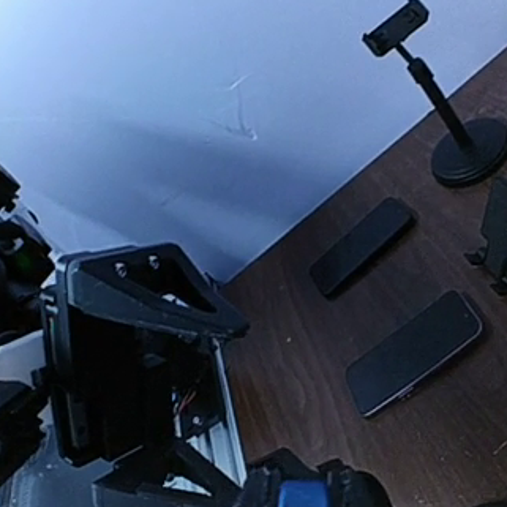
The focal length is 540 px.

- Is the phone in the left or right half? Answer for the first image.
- Right.
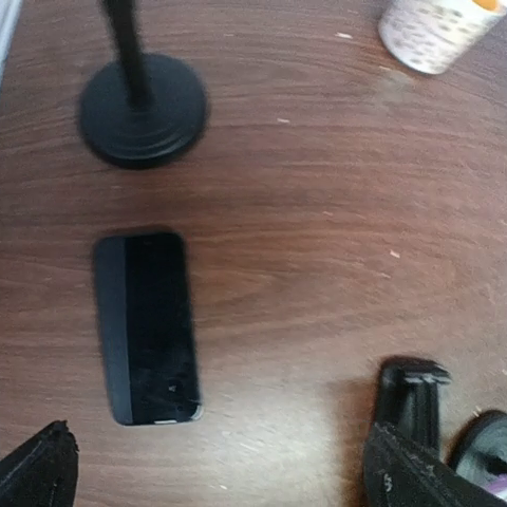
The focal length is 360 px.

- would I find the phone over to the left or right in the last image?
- Left.
